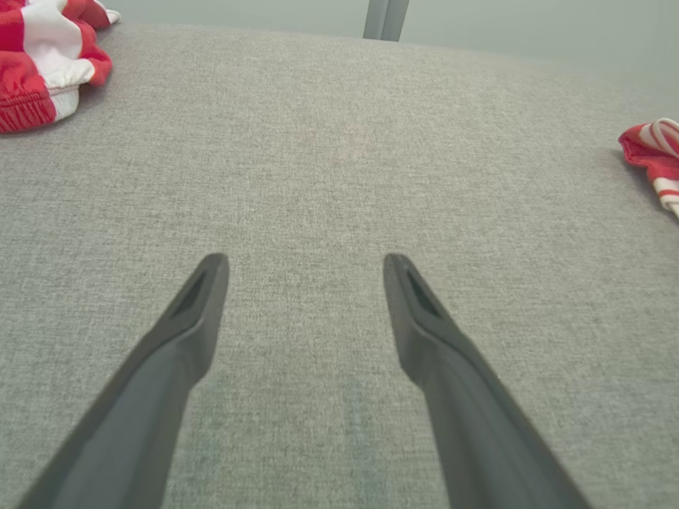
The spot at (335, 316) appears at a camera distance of 15.3 cm.
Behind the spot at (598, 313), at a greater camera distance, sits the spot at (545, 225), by 2.9 cm.
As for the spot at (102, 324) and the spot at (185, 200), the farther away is the spot at (185, 200).
